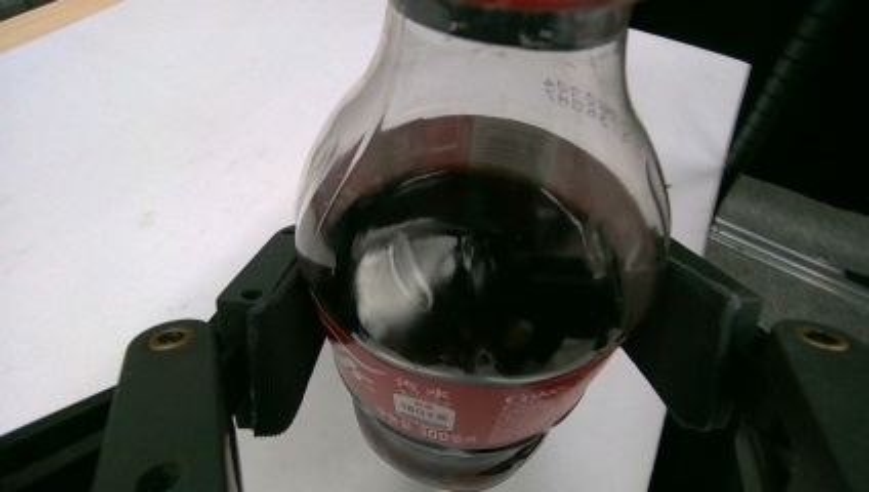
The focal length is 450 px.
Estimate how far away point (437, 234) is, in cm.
6.7
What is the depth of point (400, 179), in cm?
6.8
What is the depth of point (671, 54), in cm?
38.8
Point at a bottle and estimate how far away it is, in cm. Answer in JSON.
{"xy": [484, 220], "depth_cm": 6.6}
